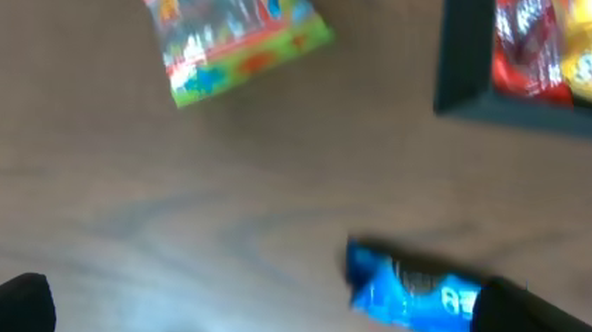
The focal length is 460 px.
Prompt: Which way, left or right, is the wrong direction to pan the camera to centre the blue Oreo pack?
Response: left

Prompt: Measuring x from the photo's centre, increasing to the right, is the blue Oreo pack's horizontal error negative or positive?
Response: positive

